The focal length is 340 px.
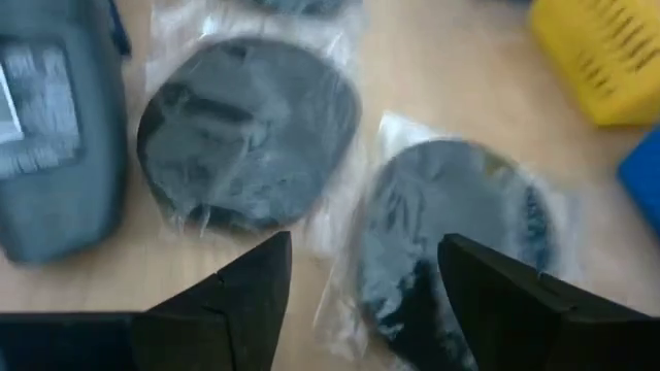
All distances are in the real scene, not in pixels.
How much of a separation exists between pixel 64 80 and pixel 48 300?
0.065 m

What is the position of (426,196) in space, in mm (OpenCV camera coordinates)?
(39, 4, 135)

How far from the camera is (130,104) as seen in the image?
0.135 metres

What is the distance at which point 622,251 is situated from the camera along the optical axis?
15.3cm

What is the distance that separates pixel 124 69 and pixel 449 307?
0.161 m

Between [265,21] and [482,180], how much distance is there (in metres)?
0.134

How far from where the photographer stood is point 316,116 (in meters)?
0.143

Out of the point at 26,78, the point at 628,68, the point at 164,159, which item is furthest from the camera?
the point at 628,68

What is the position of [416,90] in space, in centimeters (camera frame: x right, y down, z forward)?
(4.5, -5.1, 17.5)

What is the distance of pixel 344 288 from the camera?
119 mm

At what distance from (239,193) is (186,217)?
19 mm

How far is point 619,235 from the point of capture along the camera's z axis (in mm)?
157

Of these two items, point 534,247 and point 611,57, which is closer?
point 534,247

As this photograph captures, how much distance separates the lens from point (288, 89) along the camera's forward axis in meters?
0.147

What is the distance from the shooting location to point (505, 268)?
7.6 cm

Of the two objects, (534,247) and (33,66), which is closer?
(33,66)

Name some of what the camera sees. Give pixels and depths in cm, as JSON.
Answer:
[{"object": "bottle", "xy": [52, 155], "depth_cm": 9.2}]

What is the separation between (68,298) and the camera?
10.0cm
